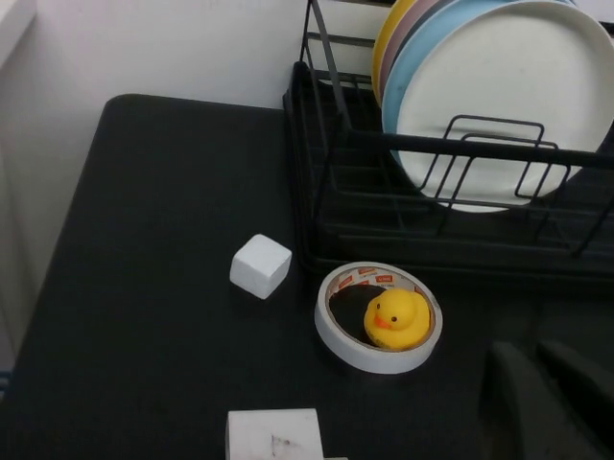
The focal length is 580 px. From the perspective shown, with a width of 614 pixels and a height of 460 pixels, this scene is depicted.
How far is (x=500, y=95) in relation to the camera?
51.2 cm

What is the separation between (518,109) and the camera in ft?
1.711

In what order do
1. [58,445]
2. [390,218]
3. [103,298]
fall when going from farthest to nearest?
1. [390,218]
2. [103,298]
3. [58,445]

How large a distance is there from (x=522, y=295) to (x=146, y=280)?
1.037 ft

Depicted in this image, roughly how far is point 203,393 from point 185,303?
0.266 ft

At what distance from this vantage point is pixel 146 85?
672 mm

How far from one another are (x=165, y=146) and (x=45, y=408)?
310mm

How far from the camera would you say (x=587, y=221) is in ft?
1.923

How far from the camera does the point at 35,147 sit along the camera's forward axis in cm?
71.4

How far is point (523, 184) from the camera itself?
0.553 metres

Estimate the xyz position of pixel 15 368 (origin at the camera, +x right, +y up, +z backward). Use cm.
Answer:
(-18.6, -8.5, -37.8)

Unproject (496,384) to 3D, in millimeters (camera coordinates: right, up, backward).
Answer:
(35, -27, -105)

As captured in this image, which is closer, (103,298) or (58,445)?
(58,445)

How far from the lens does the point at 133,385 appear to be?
0.381 m

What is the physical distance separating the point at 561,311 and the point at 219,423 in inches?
12.00

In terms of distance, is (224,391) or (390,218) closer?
(224,391)

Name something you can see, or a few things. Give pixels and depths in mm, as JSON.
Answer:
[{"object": "duck", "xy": [396, 317], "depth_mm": 421}]

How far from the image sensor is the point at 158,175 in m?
0.556
